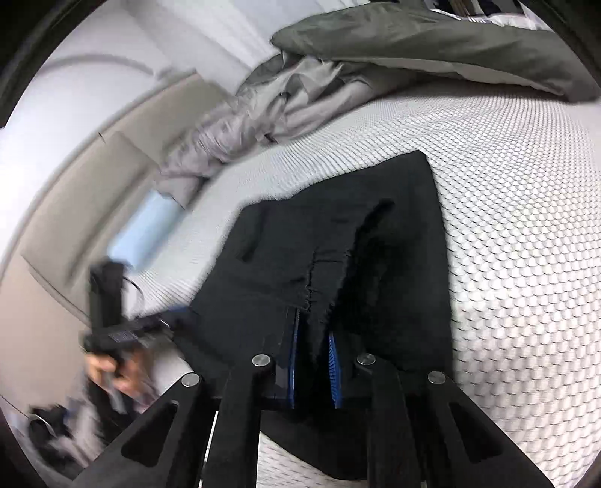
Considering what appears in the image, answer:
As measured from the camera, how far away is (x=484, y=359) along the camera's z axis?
0.338 ft

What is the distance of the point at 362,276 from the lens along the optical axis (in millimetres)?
161

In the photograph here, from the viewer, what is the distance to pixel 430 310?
135mm

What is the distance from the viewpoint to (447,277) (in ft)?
0.478

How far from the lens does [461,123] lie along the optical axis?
10.73 inches

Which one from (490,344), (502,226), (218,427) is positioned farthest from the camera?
(502,226)

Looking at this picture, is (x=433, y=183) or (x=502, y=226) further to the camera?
(x=433, y=183)

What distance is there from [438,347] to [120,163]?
155.3 cm

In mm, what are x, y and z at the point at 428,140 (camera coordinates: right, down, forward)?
(187, -177, 285)

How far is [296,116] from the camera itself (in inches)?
24.77

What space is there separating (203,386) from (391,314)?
12.3cm

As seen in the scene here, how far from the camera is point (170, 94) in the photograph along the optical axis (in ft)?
3.865

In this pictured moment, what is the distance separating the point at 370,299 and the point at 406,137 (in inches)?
12.54

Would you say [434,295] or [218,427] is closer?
[218,427]

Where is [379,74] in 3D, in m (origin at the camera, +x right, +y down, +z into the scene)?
(0.213, -0.527, 0.484)

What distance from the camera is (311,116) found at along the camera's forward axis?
1.991 ft

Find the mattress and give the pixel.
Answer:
[526, 225]

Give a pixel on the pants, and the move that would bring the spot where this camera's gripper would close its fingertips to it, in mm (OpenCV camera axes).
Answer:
(394, 262), offset (66, -31, 36)

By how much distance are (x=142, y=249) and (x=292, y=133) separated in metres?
0.659
